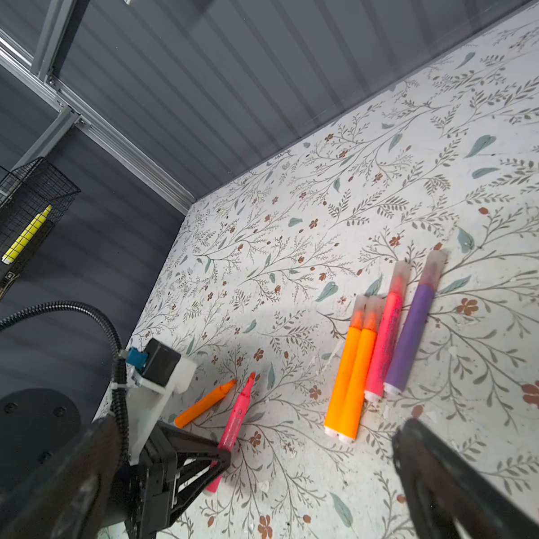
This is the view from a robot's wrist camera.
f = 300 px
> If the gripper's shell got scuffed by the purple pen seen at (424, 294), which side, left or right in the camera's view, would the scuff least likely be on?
left
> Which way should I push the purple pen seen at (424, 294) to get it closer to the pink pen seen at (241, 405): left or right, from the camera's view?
left
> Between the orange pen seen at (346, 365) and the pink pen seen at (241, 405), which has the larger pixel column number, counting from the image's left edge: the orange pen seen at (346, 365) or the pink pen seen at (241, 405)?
the orange pen
